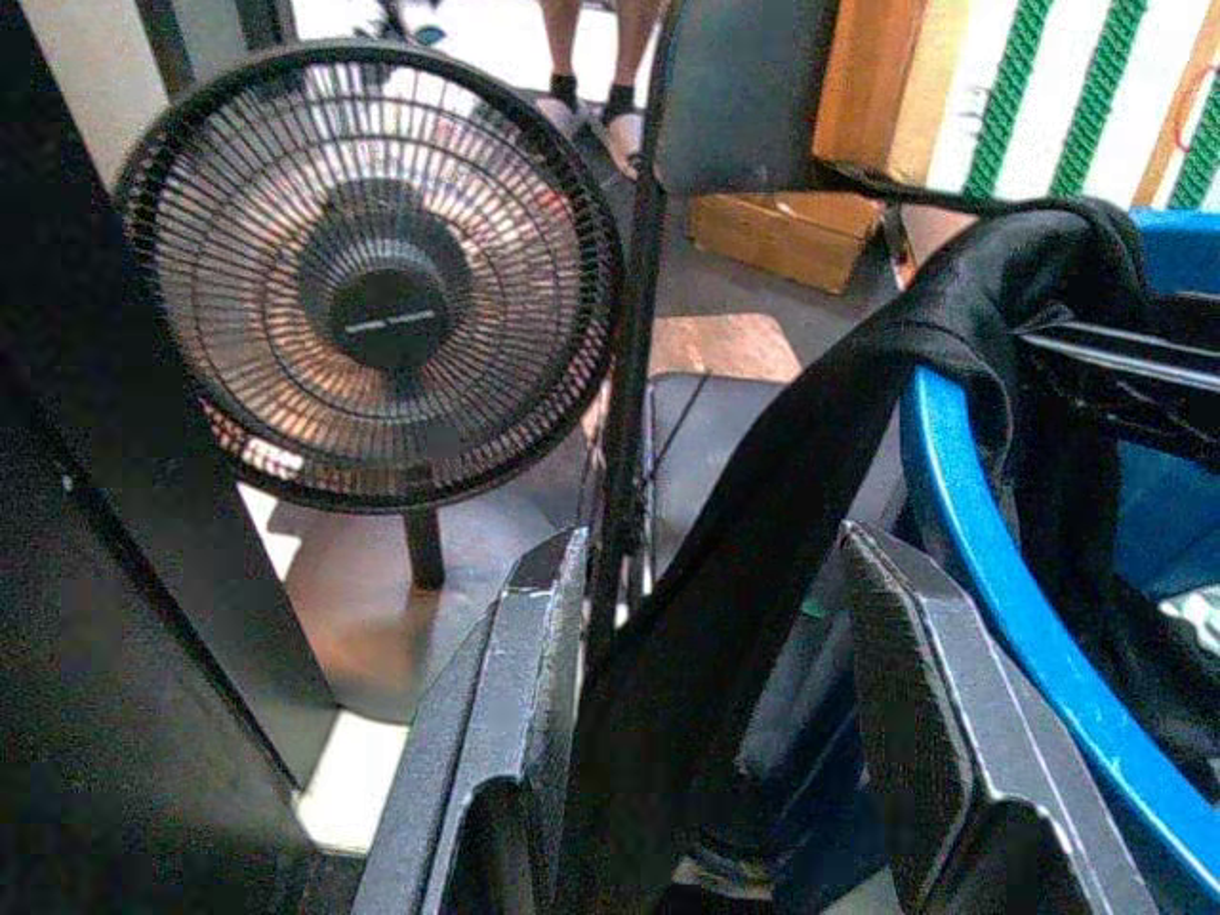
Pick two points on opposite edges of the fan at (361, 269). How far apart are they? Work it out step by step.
Actual size ~ 31.4 cm
Opposite edges: (171, 109), (561, 437)
Apparent size = sqrt((561 - 171)**2 + (437 - 109)**2) = 510 px
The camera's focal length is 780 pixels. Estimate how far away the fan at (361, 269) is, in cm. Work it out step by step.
Distance = focal length * actual size / apparent size = 780 * 31.4 / 510 = 48.0 cm
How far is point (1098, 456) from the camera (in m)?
0.259
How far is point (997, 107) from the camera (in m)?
0.316
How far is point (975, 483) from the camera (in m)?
0.177
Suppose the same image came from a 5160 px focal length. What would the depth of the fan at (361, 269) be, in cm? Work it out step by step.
Distance = focal length * actual size / apparent size = 5160 * 31.4 / 510 = 317.7 cm
